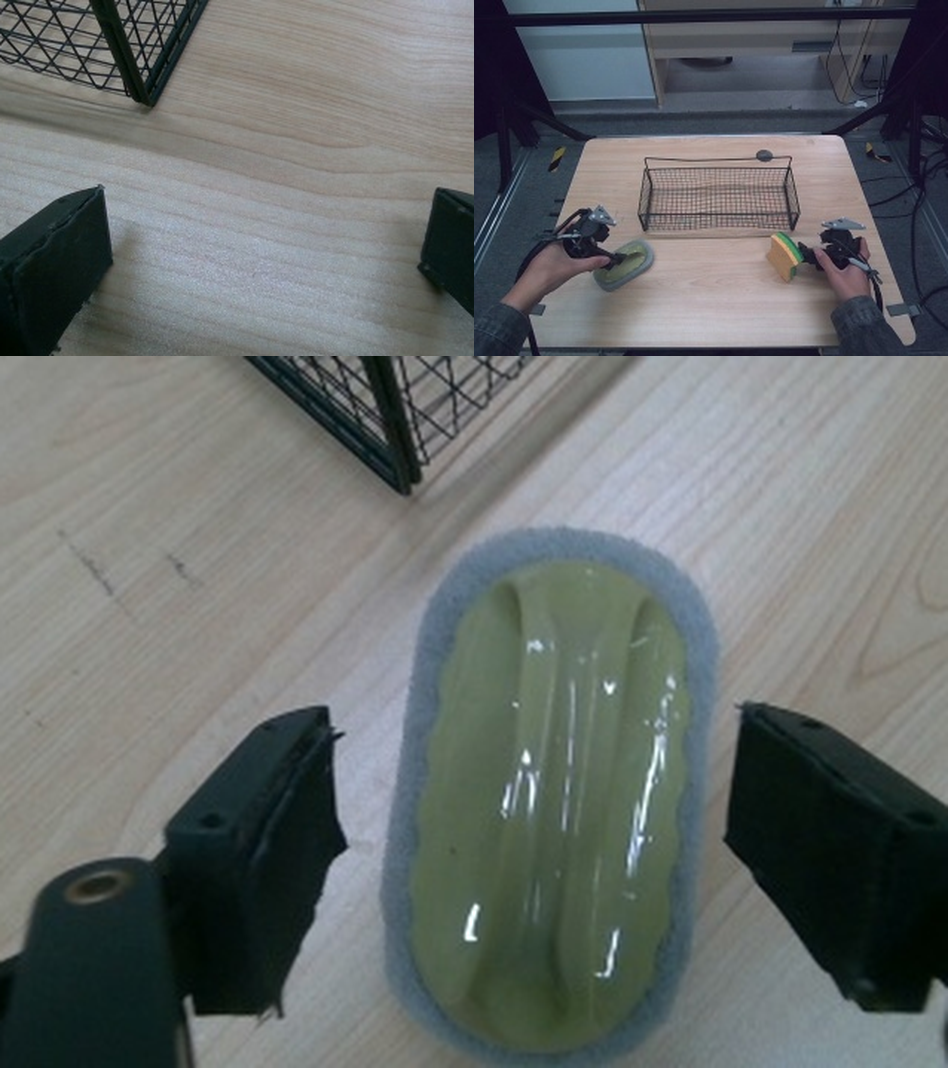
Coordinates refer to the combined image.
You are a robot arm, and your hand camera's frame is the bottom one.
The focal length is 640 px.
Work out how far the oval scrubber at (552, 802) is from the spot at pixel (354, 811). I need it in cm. 6.8
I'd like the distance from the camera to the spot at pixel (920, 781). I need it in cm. 17.5
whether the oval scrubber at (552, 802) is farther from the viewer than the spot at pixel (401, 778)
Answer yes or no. no
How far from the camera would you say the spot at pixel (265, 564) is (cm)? 19.8
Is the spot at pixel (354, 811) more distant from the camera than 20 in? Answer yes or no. no
